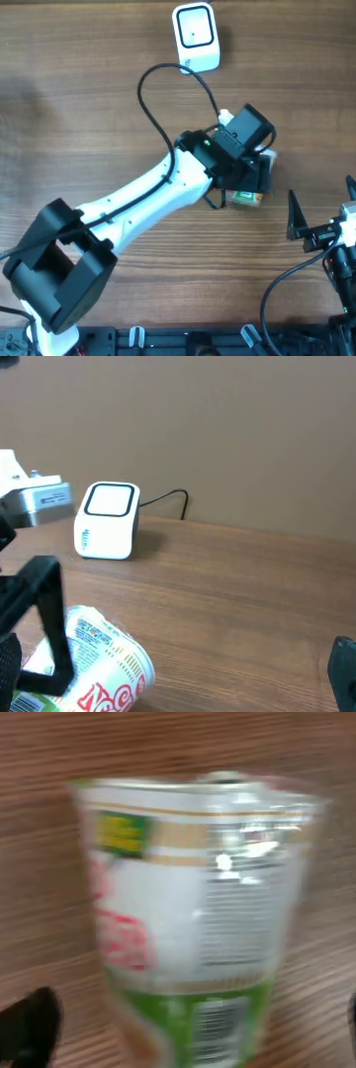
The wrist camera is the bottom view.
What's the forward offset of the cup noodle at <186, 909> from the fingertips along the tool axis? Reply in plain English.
The remaining forward travel before the fingers are even with the cup noodle at <186, 909> is 10 millimetres.

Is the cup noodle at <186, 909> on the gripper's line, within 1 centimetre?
no

